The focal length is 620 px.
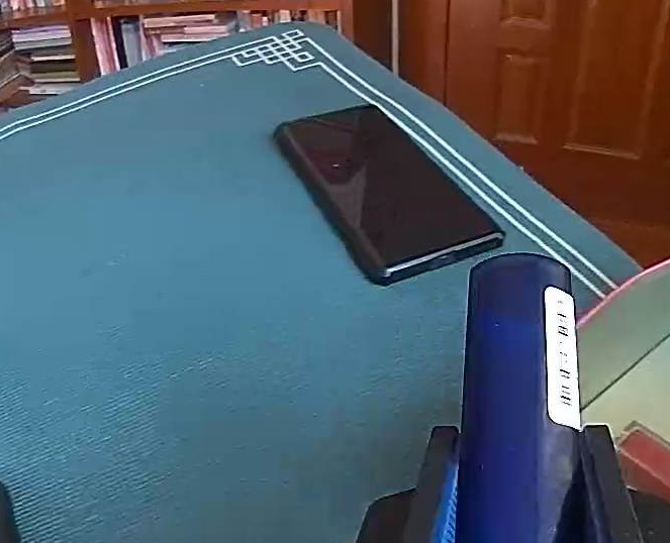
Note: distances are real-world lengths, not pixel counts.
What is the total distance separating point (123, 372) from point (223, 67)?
1.087 ft

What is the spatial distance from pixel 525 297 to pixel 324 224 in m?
0.230

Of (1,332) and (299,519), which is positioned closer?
(299,519)

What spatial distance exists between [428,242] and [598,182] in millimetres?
1249

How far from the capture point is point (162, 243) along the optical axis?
1.129ft

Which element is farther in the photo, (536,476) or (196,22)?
(196,22)

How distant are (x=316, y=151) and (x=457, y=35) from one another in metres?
1.082

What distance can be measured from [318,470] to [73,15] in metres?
1.594

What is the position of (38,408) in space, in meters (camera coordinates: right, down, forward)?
(-0.145, 0.061, 0.268)

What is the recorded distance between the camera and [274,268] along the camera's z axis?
31.8cm

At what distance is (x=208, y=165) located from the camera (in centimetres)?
40.1

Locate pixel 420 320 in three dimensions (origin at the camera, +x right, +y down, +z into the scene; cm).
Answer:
(3.9, 2.2, 28.2)

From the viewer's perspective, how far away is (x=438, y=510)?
90 millimetres

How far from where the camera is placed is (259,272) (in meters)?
0.318

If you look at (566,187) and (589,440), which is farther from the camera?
(566,187)

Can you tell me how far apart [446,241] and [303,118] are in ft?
0.516

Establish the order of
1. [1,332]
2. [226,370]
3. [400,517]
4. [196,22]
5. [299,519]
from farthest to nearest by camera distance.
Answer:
1. [196,22]
2. [1,332]
3. [226,370]
4. [299,519]
5. [400,517]

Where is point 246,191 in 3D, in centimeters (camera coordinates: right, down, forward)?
(-5.5, -4.8, 37.3)

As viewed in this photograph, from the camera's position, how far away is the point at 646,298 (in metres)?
0.221

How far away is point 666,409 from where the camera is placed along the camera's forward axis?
9.03 inches

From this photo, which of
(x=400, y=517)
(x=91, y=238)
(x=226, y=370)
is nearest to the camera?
(x=400, y=517)

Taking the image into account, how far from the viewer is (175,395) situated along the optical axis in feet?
0.874

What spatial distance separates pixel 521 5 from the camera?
47.60 inches
